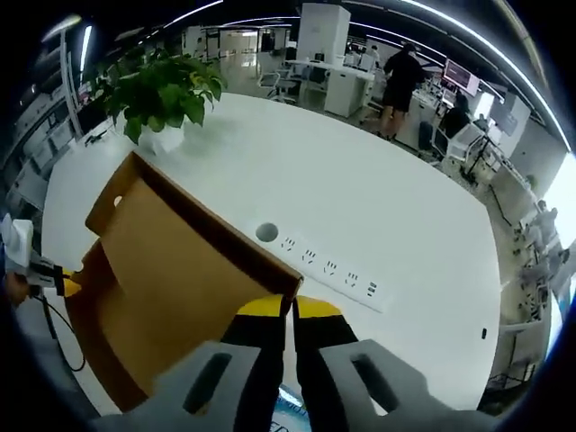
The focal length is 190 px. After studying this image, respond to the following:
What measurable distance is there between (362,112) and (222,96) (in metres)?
2.679

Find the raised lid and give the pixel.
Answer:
(172, 270)

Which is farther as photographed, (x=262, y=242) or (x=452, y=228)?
(x=452, y=228)

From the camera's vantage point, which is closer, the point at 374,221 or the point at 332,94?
the point at 374,221

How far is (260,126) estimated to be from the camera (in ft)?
2.008

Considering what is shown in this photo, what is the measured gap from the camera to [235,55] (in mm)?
3981

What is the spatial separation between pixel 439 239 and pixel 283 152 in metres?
0.485

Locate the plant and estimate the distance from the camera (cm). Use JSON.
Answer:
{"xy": [163, 95], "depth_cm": 30.0}

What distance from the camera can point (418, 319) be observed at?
0.247 meters

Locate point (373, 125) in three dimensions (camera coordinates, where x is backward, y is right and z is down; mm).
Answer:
(-2475, 1298, -1336)

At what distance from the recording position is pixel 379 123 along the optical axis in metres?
2.153

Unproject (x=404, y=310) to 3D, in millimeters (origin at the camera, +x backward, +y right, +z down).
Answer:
(-261, 207, 175)

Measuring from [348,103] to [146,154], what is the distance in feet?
8.959

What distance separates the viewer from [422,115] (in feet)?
5.960

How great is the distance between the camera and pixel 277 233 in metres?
0.347

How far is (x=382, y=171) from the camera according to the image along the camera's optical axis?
1.661 ft

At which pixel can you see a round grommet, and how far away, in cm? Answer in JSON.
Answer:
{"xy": [266, 232], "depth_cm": 34.7}

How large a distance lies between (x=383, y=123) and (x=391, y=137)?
0.728 ft

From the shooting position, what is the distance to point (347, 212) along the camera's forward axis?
0.392m
